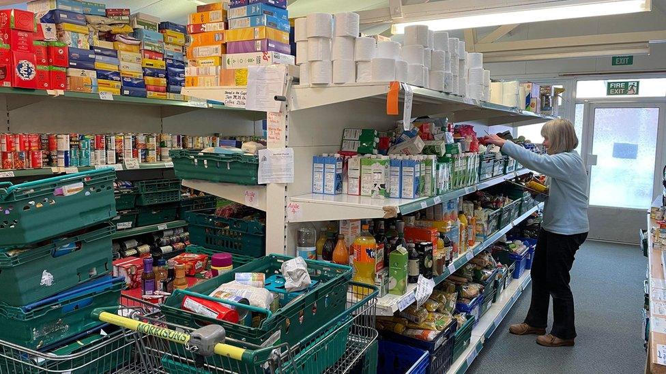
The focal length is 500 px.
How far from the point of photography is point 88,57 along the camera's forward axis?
3934mm

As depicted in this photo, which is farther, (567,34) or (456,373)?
(567,34)

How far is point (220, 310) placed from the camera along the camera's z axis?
170 cm

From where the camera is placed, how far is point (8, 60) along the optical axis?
3.39m

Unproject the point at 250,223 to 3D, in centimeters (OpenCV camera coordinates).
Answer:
(-44, 20, 268)

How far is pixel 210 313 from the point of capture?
170cm

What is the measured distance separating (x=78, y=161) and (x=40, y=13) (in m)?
1.21

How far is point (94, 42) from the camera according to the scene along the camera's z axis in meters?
4.02

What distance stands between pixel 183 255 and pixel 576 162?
10.2ft

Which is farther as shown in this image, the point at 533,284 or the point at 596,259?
the point at 596,259

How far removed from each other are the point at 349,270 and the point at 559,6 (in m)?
3.05

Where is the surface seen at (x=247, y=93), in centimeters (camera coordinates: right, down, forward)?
(-45, -49, 260)

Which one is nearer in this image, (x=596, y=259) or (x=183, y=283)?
(x=183, y=283)

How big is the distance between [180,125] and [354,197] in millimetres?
3439

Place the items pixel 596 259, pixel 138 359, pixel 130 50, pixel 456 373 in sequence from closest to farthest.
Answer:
pixel 138 359, pixel 456 373, pixel 130 50, pixel 596 259

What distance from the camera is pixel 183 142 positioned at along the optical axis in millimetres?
4855

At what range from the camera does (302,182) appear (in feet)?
8.77

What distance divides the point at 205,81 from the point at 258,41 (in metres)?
0.41

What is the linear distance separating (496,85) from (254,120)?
3056 millimetres

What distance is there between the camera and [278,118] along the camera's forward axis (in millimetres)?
2539

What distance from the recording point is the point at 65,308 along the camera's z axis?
1.78 m

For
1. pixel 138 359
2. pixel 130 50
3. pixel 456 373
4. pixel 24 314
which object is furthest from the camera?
pixel 130 50

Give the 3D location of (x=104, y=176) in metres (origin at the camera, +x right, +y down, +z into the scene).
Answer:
(-0.88, -0.04, 1.90)
